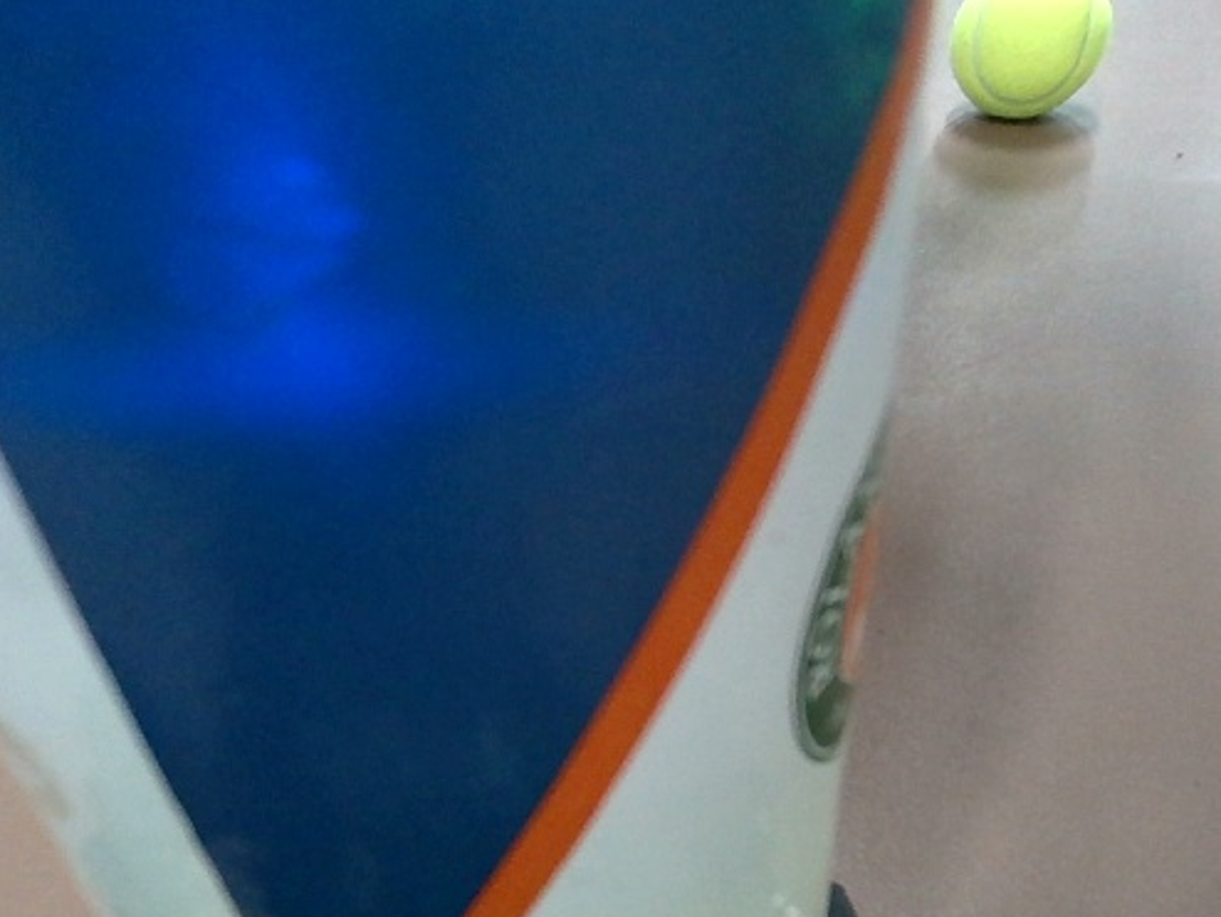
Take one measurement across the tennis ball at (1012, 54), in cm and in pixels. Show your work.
Real span ~ 6.7 cm
Edges: (950, 54), (1106, 54)
Apparent span = 1106 - 950 = 156 px
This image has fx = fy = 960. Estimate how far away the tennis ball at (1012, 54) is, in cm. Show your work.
Distance from the camera = focal length * real span / apparent span = 960 * 6.7 / 156 = 41.2 cm
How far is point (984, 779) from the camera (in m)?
0.196
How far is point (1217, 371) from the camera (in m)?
0.293
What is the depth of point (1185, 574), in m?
0.232
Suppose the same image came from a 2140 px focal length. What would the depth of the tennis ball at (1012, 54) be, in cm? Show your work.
Distance from the camera = focal length * real span / apparent span = 2140 * 6.7 / 156 = 91.9 cm
